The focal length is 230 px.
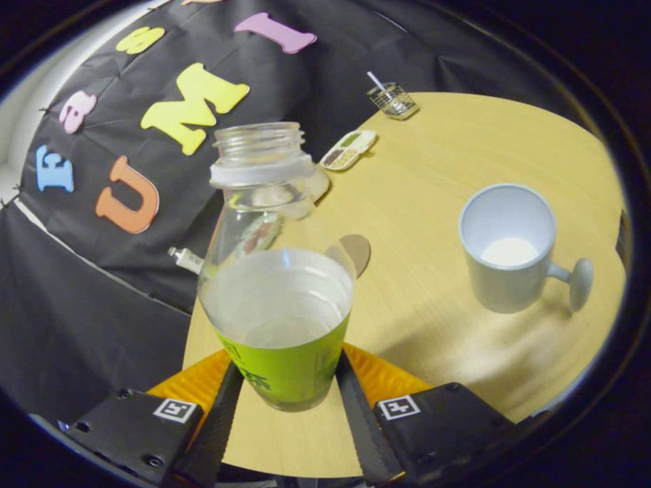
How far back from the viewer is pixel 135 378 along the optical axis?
19.62 inches

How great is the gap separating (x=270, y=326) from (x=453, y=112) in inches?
22.24

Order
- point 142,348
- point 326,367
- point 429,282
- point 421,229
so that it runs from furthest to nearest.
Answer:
1. point 142,348
2. point 421,229
3. point 429,282
4. point 326,367

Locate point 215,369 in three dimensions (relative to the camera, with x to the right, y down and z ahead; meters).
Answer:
(-0.055, 0.075, 0.092)

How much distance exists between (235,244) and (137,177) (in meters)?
0.90

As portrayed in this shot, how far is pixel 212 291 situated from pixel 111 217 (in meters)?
1.02

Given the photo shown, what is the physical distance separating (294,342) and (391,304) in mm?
186

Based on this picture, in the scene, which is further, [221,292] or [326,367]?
[326,367]

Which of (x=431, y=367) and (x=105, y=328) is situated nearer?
(x=431, y=367)

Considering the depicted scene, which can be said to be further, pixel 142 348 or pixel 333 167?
pixel 142 348

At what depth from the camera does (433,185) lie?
30.8 centimetres

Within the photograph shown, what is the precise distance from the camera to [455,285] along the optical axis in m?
0.20

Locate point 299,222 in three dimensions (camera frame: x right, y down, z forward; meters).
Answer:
(-0.009, -0.008, 0.077)

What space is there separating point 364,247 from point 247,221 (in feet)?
0.89

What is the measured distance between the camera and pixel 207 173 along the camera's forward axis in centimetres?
68.0

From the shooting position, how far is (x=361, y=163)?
19.27 inches

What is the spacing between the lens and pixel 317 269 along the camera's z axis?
0.08m

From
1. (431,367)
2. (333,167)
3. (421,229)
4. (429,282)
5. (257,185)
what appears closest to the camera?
(257,185)

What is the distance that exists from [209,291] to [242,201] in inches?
1.52

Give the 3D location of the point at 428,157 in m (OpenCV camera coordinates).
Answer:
(0.188, -0.173, 0.348)

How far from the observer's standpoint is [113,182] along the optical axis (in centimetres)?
57.2

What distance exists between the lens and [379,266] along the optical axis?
289 mm

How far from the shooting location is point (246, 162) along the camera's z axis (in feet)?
0.21
